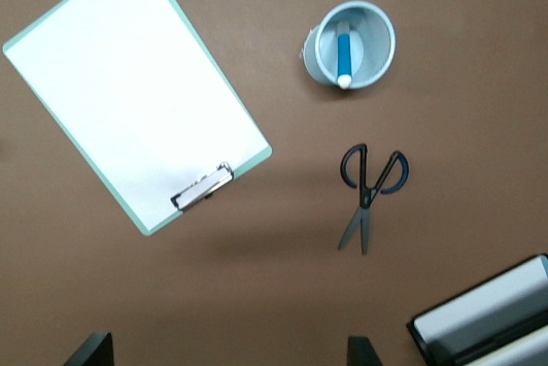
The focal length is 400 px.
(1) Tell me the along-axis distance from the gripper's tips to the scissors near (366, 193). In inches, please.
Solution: approximately 16.2in
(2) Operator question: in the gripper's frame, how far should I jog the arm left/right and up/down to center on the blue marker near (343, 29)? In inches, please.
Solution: 4.7in to the right, then 9.2in up
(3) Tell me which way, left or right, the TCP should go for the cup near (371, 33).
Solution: right
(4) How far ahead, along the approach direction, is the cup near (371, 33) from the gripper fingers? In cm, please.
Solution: approximately 33.9cm
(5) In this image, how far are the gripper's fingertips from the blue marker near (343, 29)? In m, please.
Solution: approximately 0.447m
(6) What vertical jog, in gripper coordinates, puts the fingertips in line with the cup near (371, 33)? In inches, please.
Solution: 8.8in up
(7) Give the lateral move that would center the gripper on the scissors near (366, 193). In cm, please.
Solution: 16.7cm to the right
